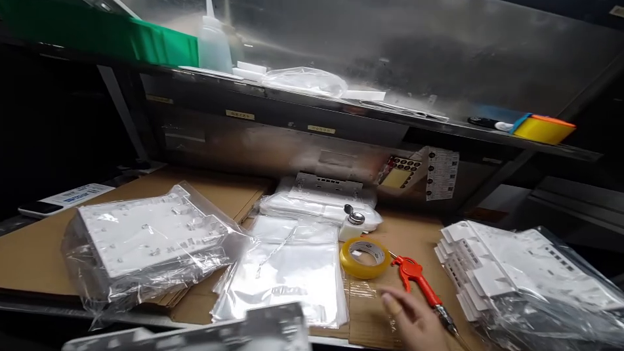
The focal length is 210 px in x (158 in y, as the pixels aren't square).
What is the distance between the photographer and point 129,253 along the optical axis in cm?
32.8

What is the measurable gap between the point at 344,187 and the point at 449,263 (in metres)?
0.409

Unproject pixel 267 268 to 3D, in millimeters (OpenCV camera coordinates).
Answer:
(-90, 251, 401)

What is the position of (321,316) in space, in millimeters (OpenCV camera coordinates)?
(15, 323, 319)

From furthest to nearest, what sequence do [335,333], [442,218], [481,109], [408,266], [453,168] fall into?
[442,218]
[453,168]
[481,109]
[408,266]
[335,333]

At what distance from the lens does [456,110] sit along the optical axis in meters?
0.523

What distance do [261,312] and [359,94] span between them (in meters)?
0.525

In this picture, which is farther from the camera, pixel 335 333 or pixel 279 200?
pixel 279 200

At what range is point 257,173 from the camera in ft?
2.335

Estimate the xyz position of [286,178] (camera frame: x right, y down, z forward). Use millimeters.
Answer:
(-84, 14, 705)

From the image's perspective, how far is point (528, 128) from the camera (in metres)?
0.417

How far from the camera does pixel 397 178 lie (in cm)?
65.8

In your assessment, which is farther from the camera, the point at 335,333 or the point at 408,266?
the point at 408,266

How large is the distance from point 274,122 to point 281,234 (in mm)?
402

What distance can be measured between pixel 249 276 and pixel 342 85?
548 mm

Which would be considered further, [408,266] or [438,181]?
[438,181]

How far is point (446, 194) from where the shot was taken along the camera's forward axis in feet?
1.973

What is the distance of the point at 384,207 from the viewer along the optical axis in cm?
71.5

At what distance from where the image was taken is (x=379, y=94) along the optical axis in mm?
479

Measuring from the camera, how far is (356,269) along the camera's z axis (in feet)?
1.349

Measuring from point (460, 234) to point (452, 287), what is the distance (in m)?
0.160

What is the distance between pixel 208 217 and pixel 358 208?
0.374 meters

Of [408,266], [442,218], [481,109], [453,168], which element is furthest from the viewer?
[442,218]
